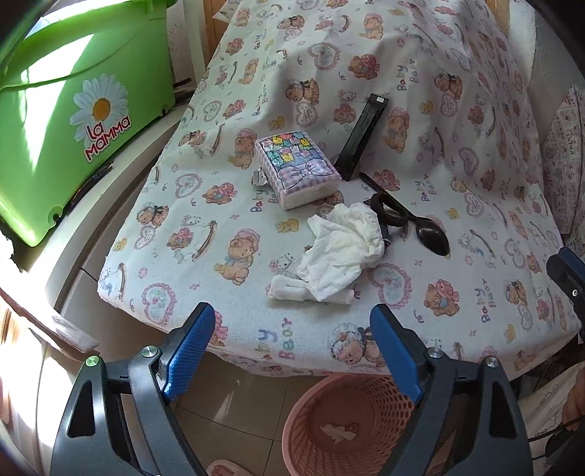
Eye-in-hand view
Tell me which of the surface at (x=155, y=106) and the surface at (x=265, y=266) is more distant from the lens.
the surface at (x=155, y=106)
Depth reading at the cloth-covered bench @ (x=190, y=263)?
about 0.162 metres
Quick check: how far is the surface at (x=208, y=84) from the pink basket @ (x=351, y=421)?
about 0.714 metres
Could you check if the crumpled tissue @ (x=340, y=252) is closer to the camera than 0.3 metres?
yes
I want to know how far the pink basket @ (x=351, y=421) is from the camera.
about 0.388 metres
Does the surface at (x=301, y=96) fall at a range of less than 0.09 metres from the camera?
no
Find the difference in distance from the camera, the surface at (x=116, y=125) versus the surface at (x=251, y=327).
about 0.100 metres
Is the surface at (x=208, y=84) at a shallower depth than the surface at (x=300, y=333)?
no
